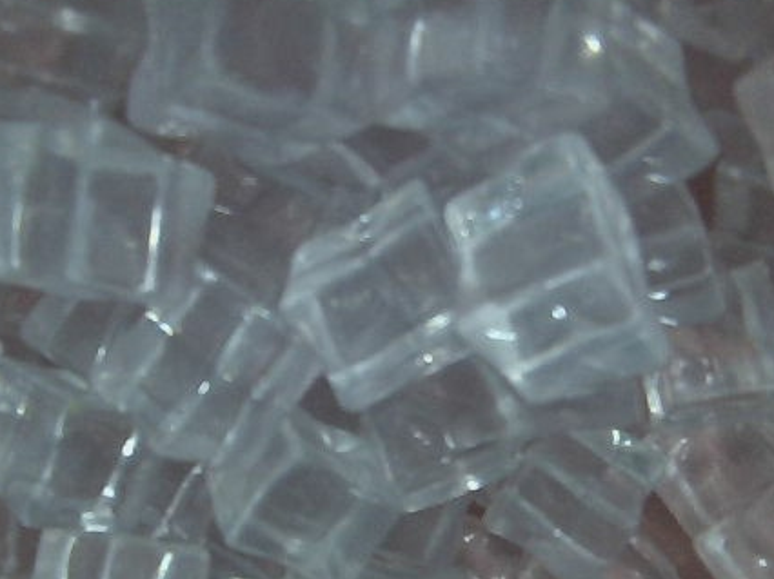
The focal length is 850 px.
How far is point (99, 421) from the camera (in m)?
0.13
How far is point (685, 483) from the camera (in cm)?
15.7
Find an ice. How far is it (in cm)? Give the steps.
Pixel: (82, 211)
Endpoints: (81, 296), (96, 118)
Size in the image = √((96 - 81)² + (296 - 118)²) = 179 px
Real size ≈ 2.3 cm
Distance = focal length × real size / size in the image = 850 × 2.3 / 179 = 10.9 cm
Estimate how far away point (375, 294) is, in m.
0.12
